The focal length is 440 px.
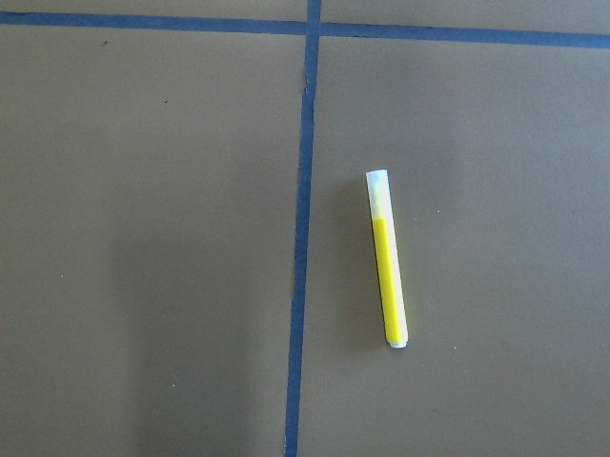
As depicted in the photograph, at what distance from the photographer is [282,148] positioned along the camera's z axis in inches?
13.31

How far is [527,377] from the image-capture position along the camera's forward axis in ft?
1.104

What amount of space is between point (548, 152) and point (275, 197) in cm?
20.9

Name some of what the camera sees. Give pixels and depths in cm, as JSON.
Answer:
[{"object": "table", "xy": [144, 285], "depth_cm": 34.3}]

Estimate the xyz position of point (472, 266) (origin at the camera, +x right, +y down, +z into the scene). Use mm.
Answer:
(127, 30, 336)

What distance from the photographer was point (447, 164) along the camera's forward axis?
335mm

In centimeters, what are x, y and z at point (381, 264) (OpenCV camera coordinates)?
(5.7, 2.8, 33.0)

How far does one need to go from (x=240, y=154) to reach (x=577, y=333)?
0.291 meters

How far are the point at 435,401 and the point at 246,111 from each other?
266 mm

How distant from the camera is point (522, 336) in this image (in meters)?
0.336

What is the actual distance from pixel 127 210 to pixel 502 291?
0.295 m

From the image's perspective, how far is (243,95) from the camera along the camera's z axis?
33.8 centimetres

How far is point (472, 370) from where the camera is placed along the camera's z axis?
0.338m

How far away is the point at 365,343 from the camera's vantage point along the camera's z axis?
0.339 meters

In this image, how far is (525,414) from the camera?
0.337 meters
